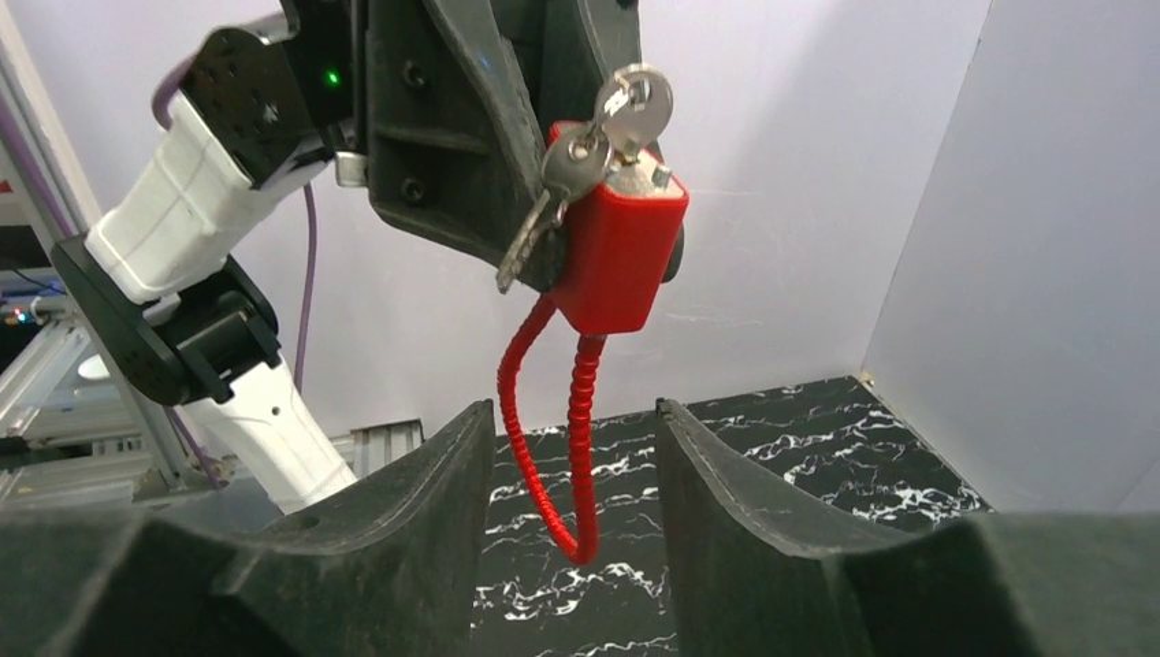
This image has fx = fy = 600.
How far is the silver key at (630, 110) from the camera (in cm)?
10.2
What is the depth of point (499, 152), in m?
0.127
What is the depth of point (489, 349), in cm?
81.5
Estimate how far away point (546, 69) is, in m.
0.166
